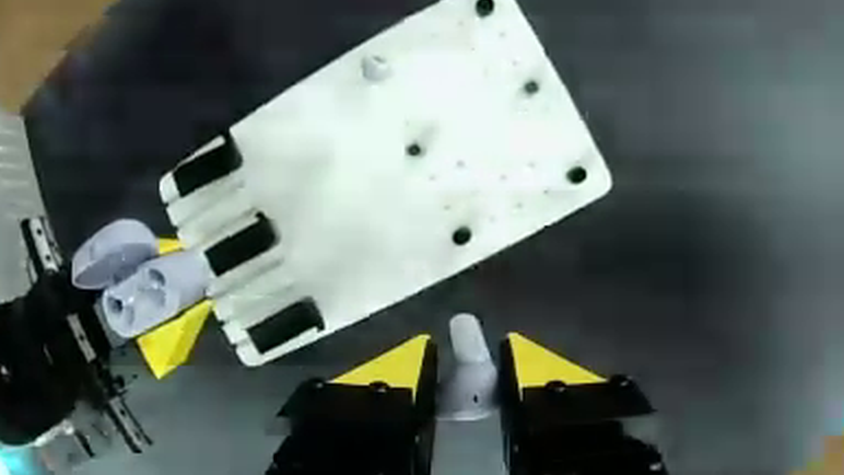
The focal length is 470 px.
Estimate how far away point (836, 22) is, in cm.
28.5
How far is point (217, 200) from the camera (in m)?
0.295
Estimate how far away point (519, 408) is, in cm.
8.7
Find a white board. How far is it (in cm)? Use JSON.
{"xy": [434, 147], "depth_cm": 29.0}
